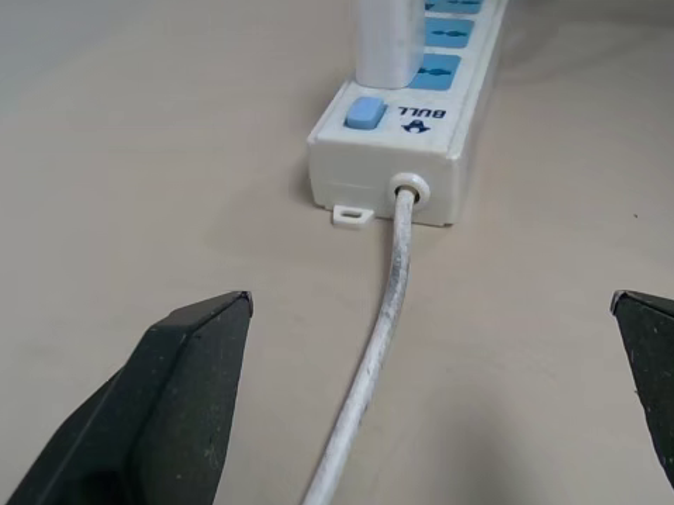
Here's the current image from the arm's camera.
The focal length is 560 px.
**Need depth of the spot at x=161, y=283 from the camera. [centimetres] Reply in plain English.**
Maybe 19.9 cm.

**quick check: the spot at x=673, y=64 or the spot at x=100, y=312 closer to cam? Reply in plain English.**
The spot at x=100, y=312 is in front.

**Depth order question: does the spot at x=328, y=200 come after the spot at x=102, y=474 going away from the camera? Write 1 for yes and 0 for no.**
1

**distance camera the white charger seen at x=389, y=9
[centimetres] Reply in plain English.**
It's 19.5 cm away.

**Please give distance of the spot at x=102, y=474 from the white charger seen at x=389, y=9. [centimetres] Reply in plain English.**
My estimate is 18.0 cm.

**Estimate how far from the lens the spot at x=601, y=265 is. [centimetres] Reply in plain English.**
About 18.5 cm from the camera.

